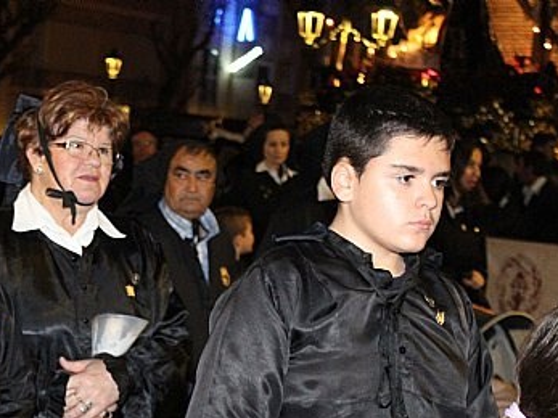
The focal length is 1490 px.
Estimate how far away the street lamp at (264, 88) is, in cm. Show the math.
Edges: (265, 66), (265, 106)
Physical size ≈ 42.8 cm
Size in the image = 106 − 66 = 40 px
Depth = focal length × physical size / size in the image = 1490 × 42.8 / 40 = 1594.3 cm
